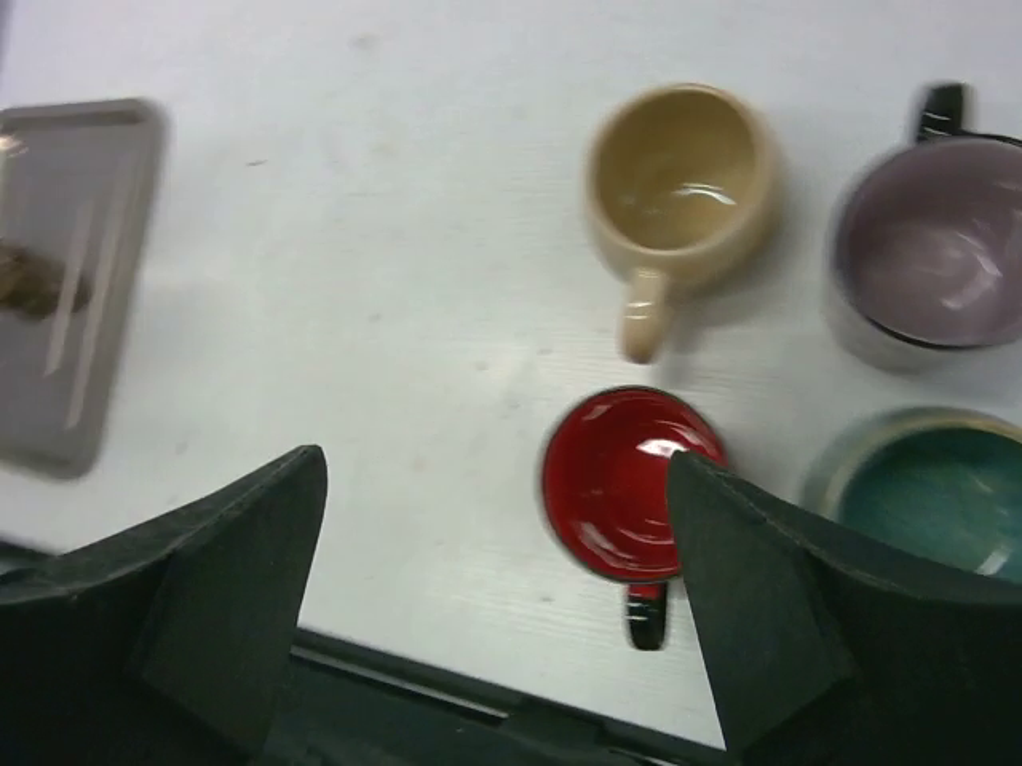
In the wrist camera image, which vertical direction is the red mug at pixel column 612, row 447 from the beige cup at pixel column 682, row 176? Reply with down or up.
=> Down.
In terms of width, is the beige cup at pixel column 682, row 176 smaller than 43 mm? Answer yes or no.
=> No.
